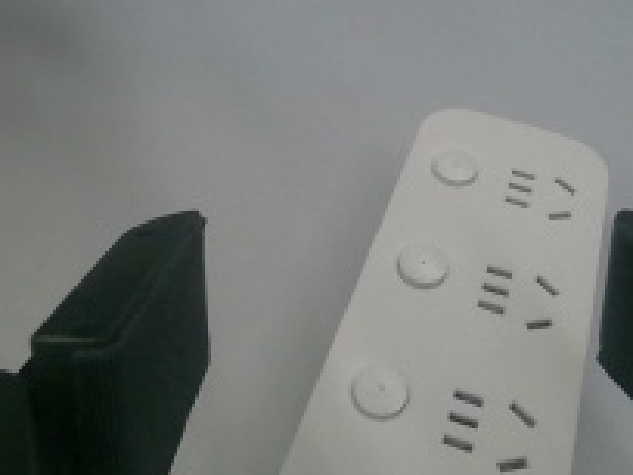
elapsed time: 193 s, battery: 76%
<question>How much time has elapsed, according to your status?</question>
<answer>193 seconds have elapsed.</answer>
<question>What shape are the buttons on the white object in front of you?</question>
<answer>Round</answer>
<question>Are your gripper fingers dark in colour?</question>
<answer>Yes, my gripper fingers are dark.</answer>
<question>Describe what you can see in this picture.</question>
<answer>A white power strip with round buttons and socket slots lies on a plain pale grey surface, between two dark gripper fingers.</answer>
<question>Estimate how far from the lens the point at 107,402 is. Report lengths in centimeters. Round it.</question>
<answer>7</answer>
